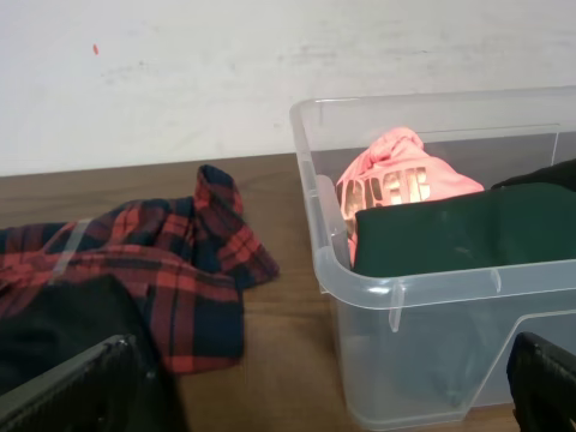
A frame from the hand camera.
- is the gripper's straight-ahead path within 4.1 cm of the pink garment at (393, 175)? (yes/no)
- no
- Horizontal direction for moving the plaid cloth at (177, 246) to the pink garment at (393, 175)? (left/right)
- right
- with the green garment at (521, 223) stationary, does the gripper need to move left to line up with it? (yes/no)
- no
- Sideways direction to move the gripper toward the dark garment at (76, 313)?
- left
